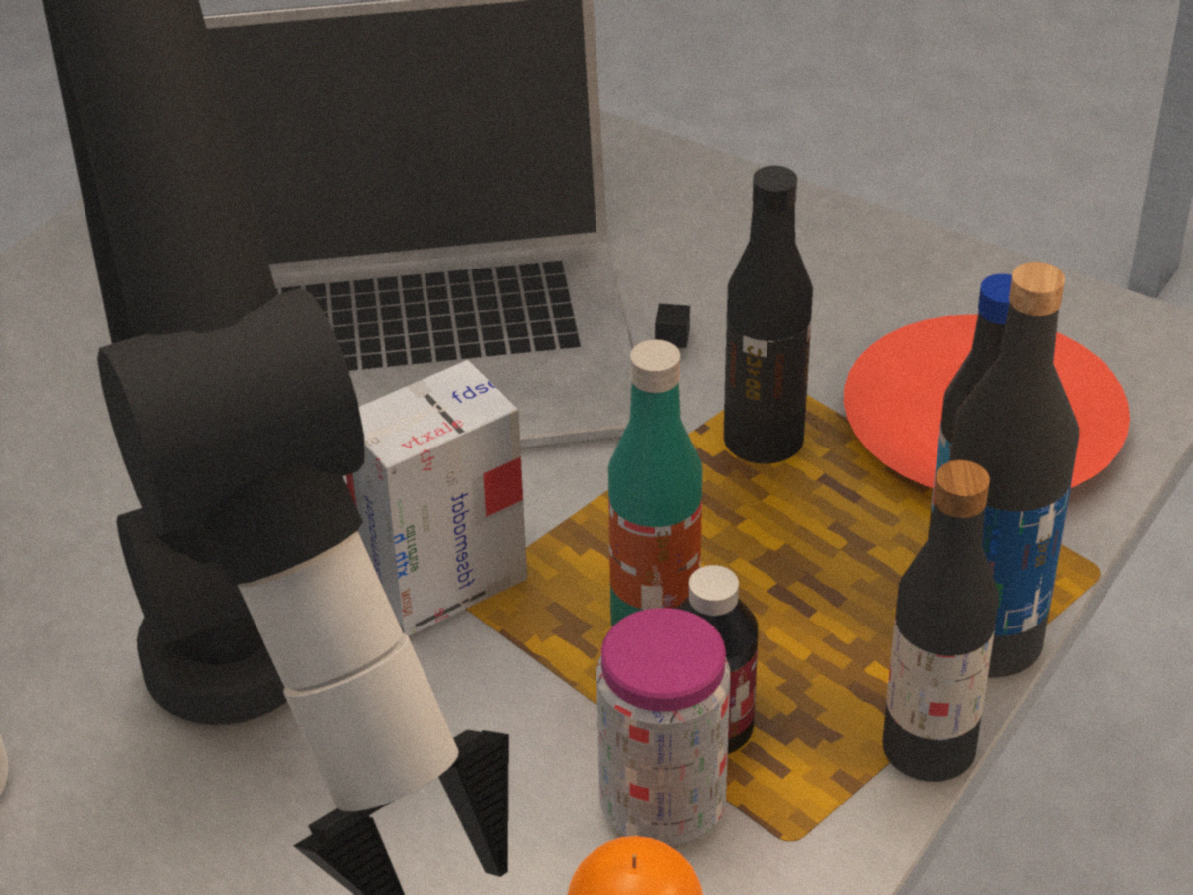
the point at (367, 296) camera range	1.75 m
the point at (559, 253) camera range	1.79 m
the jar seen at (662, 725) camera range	1.28 m
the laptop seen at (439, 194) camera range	1.77 m
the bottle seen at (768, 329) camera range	1.53 m
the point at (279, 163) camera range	1.74 m
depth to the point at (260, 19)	1.70 m
